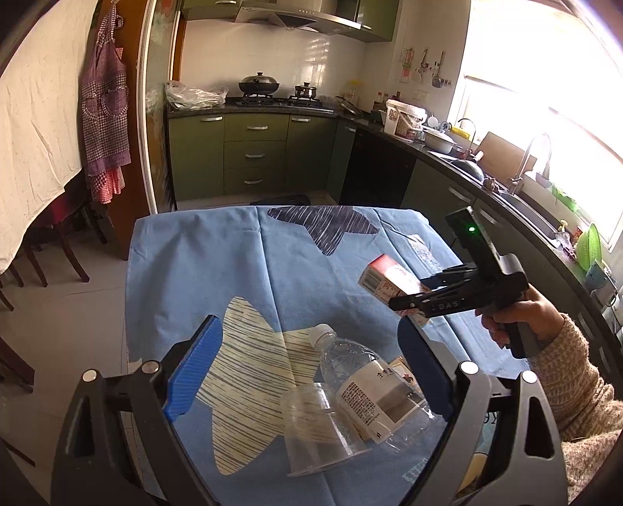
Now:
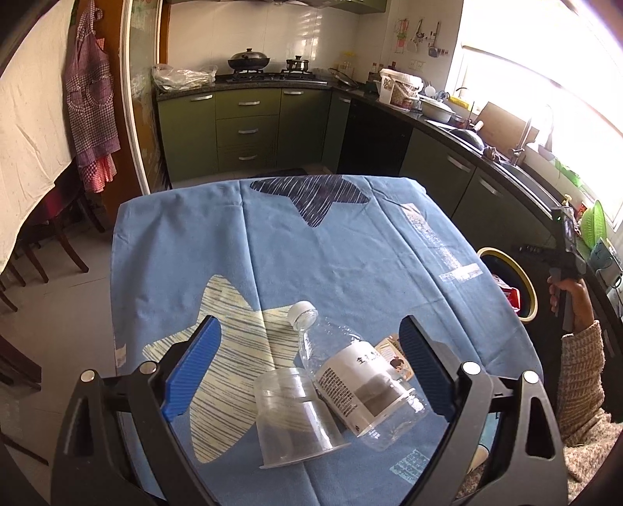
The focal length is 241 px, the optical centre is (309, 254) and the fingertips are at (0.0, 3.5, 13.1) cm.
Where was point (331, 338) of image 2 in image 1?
[351, 357]
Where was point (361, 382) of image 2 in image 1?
[382, 393]
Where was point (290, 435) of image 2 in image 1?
[315, 445]
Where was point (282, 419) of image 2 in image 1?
[307, 432]
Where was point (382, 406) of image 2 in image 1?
[401, 414]
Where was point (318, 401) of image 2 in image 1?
[341, 412]
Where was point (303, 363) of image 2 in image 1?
[325, 379]
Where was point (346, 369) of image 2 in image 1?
[368, 383]
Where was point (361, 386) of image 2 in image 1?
[382, 397]
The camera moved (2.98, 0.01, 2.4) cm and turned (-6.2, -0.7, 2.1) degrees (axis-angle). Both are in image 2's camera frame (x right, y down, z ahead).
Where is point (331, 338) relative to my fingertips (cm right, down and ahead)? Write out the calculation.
Same point in image 1: (351, 357)
Lens distortion: too large to triangulate
Estimated depth ≈ 21.1 cm
Right of the camera ≈ 2.0 cm
Down from the camera ≈ 7.7 cm
From the fingertips = (right, down, depth) − fingertips = (2.0, 7.7, 21.1) − (0.0, 3.5, 13.1) = (2.0, 4.2, 8.0) cm
Would closing now pinch that exact spot? no
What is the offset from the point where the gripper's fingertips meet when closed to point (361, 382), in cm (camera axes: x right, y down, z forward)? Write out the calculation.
Same point in image 1: (382, 393)
Lens distortion: too large to triangulate
Estimated depth ≈ 16.5 cm
Right of the camera ≈ 4.1 cm
Down from the camera ≈ 9.9 cm
From the fingertips = (right, down, depth) − fingertips = (4.1, 9.9, 16.5) − (0.0, 3.5, 13.1) = (4.1, 6.4, 3.4) cm
Would closing now pinch that exact spot? no
